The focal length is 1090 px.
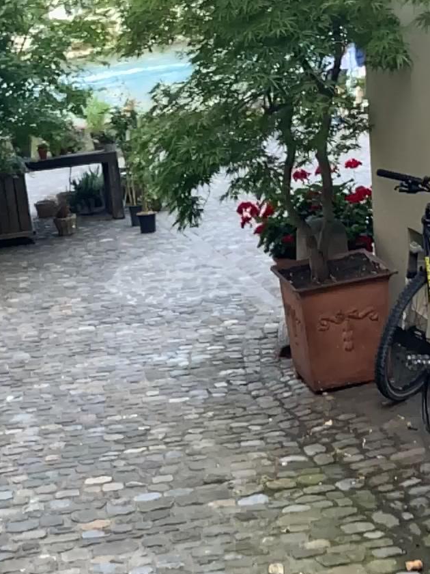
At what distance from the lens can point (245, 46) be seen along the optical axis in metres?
4.56

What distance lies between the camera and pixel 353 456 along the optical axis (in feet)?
14.8

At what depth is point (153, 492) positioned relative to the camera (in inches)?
171

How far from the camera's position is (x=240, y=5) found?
451 centimetres

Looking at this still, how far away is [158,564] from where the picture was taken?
3681 millimetres
